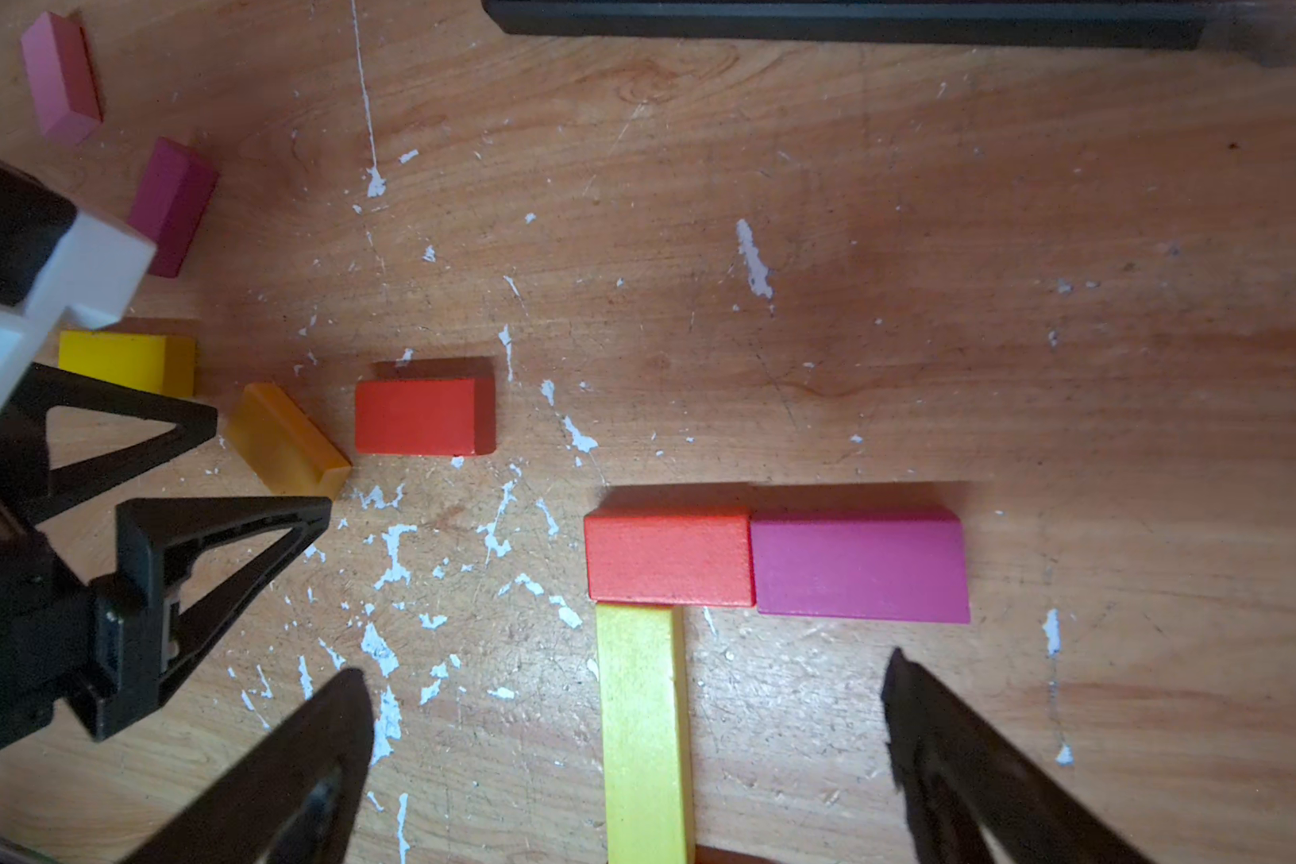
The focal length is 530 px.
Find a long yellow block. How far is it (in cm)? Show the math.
Pixel: (647, 757)
Edges: (603, 743), (689, 738)
Span in pixels = sqrt((689 - 603)**2 + (743 - 738)**2) = 86 px
Actual span ~ 3.1 cm
Depth = focal length * actual span / span in pixels = 530 * 3.1 / 86 = 19.1 cm
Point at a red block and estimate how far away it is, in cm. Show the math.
Pixel: (657, 555)
Edges: (586, 558), (751, 557)
Span in pixels = sqrt((751 - 586)**2 + (558 - 557)**2) = 165 px
Actual span ~ 5.8 cm
Depth = focal length * actual span / span in pixels = 530 * 5.8 / 165 = 18.6 cm
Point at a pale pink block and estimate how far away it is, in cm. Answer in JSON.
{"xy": [59, 72], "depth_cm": 30.0}
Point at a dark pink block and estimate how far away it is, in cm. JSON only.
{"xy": [864, 565], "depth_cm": 16.3}
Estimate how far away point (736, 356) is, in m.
0.19
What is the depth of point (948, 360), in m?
0.17
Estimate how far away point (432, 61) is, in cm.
23.7
